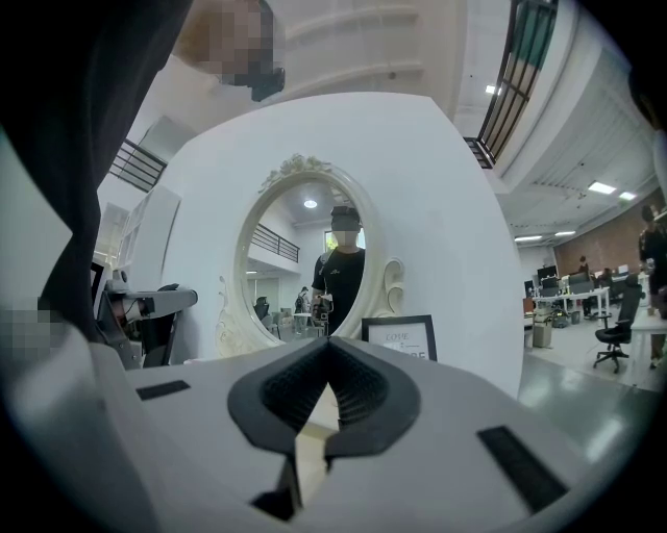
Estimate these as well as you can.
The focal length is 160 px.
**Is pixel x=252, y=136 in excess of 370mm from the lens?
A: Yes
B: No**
A: Yes

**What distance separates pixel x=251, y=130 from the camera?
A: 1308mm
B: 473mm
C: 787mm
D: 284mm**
C: 787mm

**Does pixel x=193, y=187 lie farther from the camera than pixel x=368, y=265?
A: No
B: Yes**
B: Yes

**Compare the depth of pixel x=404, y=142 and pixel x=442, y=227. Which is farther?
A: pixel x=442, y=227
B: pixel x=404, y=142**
B: pixel x=404, y=142

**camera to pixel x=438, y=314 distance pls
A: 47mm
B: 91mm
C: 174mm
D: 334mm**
D: 334mm

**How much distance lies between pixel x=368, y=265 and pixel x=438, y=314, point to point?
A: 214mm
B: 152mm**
A: 214mm

